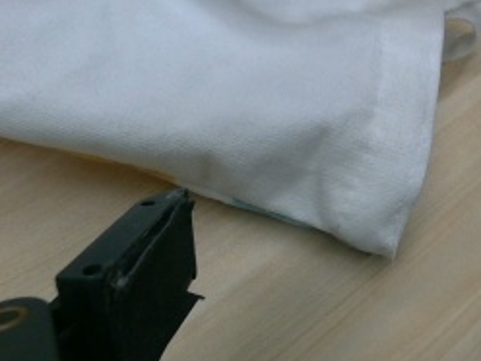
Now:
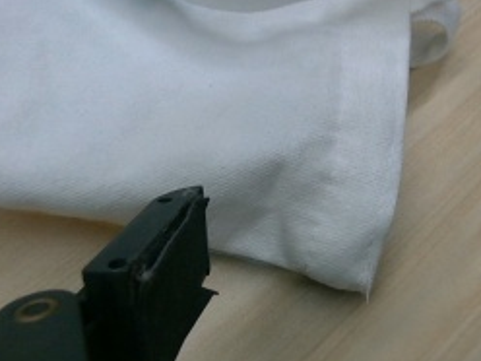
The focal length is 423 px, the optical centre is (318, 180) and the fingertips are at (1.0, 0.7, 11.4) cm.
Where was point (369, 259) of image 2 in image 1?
[396, 224]
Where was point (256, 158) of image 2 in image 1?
[304, 122]
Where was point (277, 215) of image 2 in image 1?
[316, 177]
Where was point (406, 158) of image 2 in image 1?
[433, 139]
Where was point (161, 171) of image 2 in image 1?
[218, 126]
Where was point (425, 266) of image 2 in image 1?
[442, 241]
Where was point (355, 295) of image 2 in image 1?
[380, 259]
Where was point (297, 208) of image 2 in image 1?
[336, 172]
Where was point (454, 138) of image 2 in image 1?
[474, 129]
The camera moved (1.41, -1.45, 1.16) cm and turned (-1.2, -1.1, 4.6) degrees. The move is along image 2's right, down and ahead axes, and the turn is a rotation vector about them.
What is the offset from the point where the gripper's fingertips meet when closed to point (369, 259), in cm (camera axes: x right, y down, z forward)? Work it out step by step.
Same point in image 1: (396, 224)
Lens distortion: small
Without the rotation = (396, 224) rotated by (1.2, 1.1, -4.6) degrees = (407, 208)
Parallax in y = 208 − 259 = -51 px
Pixels from centre = 208 − 180 = 28 px
Depth = (focal length × move down − pixels from centre × move ahead) / parallax = (423 × (-1.45) − 28 × 1.16) / (-51) = (-613.35 − 32.48) / (-51) = -645.83 / (-51) = 12.7 cm
Right of the camera = (x − centre x) × depth / focal length = (369 − 318) × 12.7 / 423 = 1.5 cm
Down from the camera = (y − centre y) × depth / focal length = (259 − 180) × 12.7 / 423 = 2.4 cm
From the fingertips = (right, down, depth) − fingertips = (1.5, 2.4, 12.7) − (1.0, 0.7, 11.4) = (0.5, 1.7, 1.3) cm
If I closed now, would that point be between the fingertips? no
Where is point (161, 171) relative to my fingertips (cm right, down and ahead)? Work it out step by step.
Same point in image 1: (218, 126)
Lens distortion: small
Without the rotation = (218, 126) rotated by (1.2, 1.1, -4.6) degrees = (222, 125)
Parallax in x = 222 − 161 = 61 px
Pixels from centre = 222 − 318 = -96 px
Depth = (focal length × move right − pixels from centre × move ahead) / parallax = (423 × 1.41 − (-96) × 1.16) / 61 = (596.43 − (-111.36)) / 61 = 707.79 / 61 = 11.6 cm
Right of the camera = (x − centre x) × depth / focal length = (161 − 318) × 11.6 / 423 = -4.3 cm
Down from the camera = (y − centre y) × depth / focal length = (171 − 180) × 11.6 / 423 = -0.2 cm
From the fingertips = (right, down, depth) − fingertips = (-4.3, -0.2, 11.6) − (1.0, 0.7, 11.4) = (-5.3, -0.9, 0.2) cm
If I closed now, would that point be between the fingertips? no
